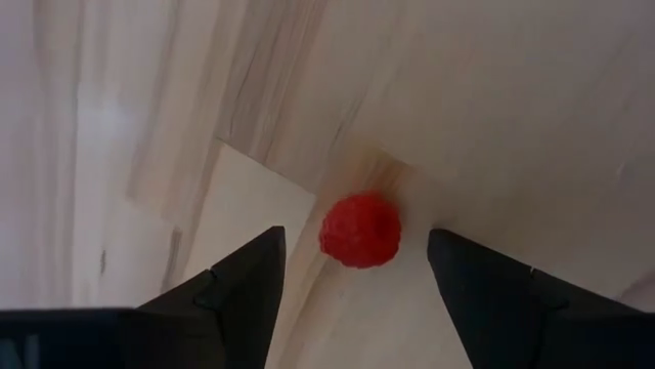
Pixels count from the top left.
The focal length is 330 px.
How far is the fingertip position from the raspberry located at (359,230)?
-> 0.014 meters
